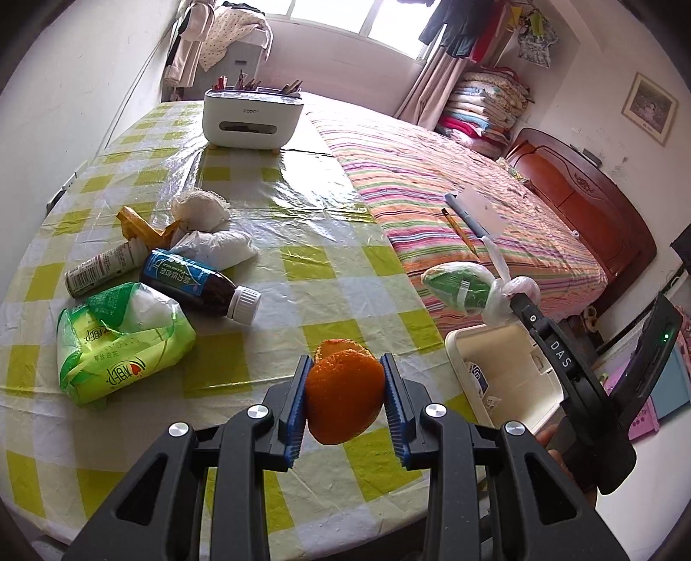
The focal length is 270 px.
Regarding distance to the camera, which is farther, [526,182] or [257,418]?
[526,182]

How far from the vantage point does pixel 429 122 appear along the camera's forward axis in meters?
2.35

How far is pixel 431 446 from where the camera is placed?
6.1 centimetres

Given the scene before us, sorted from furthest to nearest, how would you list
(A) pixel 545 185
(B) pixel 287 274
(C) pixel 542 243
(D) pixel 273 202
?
(A) pixel 545 185, (C) pixel 542 243, (D) pixel 273 202, (B) pixel 287 274

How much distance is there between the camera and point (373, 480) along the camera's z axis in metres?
0.17

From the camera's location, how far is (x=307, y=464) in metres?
0.16

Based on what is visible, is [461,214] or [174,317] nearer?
[174,317]

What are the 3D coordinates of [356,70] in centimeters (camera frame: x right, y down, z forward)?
(10.6, -211.9, 205.9)

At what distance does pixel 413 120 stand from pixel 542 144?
1.37 meters

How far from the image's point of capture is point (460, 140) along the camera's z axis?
2.19 metres

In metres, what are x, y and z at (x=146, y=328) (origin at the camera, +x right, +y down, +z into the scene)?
(-0.145, 0.033, 0.152)

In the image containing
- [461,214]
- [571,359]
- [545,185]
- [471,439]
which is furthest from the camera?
[545,185]

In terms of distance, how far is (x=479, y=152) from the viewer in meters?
2.14

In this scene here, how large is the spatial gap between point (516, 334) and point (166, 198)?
592mm

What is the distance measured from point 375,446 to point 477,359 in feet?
0.99

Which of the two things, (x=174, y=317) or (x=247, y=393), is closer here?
(x=174, y=317)

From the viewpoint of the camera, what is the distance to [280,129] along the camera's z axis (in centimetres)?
45.1

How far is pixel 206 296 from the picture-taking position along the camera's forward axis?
0.639 ft

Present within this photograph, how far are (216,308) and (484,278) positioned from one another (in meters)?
0.23

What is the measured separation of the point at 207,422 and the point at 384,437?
5.63 inches

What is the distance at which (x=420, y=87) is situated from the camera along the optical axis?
7.254ft

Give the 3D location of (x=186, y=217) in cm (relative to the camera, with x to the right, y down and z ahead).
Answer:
(-17.3, -7.1, 25.0)

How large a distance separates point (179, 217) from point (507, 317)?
350 millimetres
